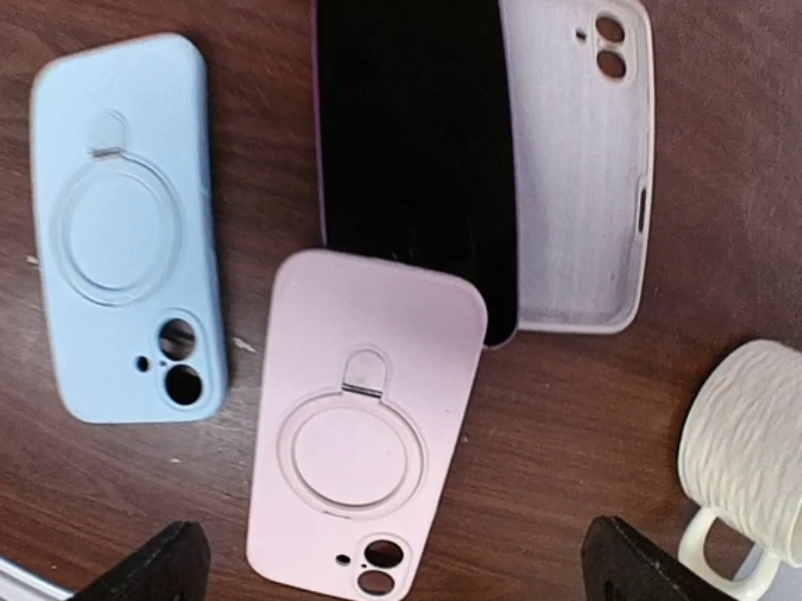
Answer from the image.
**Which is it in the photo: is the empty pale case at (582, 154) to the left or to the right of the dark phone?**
right

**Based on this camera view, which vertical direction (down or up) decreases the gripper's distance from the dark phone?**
up

